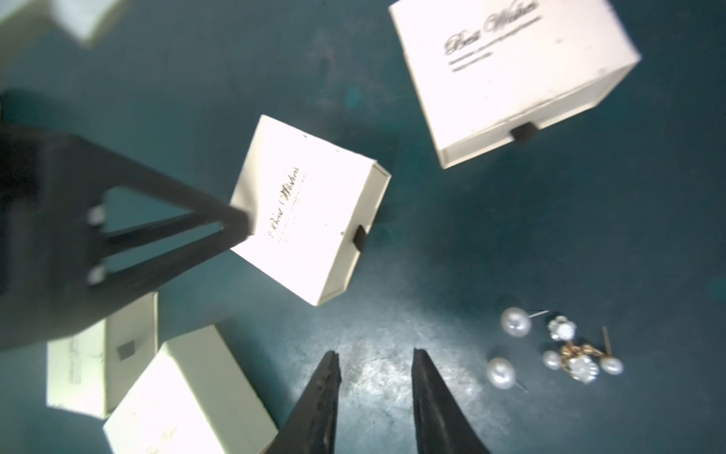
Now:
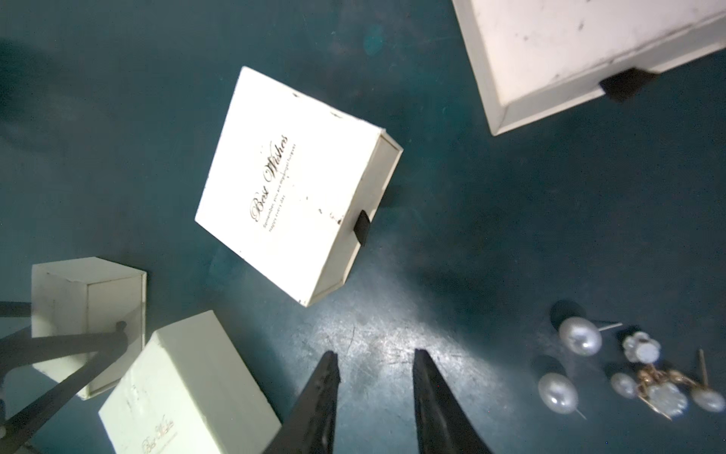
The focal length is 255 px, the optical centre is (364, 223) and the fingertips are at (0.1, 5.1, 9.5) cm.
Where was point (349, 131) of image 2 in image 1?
[348, 163]
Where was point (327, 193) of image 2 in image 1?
[331, 212]
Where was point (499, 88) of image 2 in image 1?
[436, 138]
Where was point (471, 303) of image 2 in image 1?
[435, 302]
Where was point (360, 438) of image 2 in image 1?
[347, 432]
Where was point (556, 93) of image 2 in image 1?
[477, 140]
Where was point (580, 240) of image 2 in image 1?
[512, 246]
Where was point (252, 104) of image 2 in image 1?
[271, 143]
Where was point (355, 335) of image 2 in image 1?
[341, 337]
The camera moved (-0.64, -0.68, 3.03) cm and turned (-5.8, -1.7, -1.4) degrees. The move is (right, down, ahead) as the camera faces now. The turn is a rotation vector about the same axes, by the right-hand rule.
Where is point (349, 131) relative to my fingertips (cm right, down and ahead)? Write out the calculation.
Match in image 1: (348, 163)
Lens distortion: small
Corrected for the turn = (348, 163) rotated by (5.8, 1.7, 1.4) degrees = (357, 135)
Parallax in x = 357 - 349 = 8 px, too small to triangulate
Estimated depth ≈ 10.3 cm
Right of the camera ≈ -0.6 cm
Down from the camera ≈ -3.5 cm
Offset = (right, down, depth) - fingertips = (-0.6, -3.5, 10.3) - (0.1, 5.1, 9.5) = (-0.7, -8.6, 0.8) cm
Between the fingers? no
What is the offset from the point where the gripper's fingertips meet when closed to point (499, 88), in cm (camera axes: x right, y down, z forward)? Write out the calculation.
Match in image 1: (436, 138)
Lens distortion: small
Corrected for the turn = (436, 138) rotated by (5.8, 1.7, 1.4) degrees = (450, 109)
Parallax in x = 450 - 499 = -49 px
Pixels from centre = 450 - 364 = 86 px
Depth = (focal length * move right - pixels from centre * move ahead) / parallax = (255 * (-0.64) - 86 * 3.03) / (-49) = (-163.2 - 260.58) / (-49) = -423.78 / (-49) = 8.6 cm
Right of the camera ≈ 4.6 cm
Down from the camera ≈ -4.3 cm
Offset = (right, down, depth) - fingertips = (4.6, -4.3, 8.6) - (0.1, 5.1, 9.5) = (4.5, -9.4, -0.9) cm
Between the fingers? no
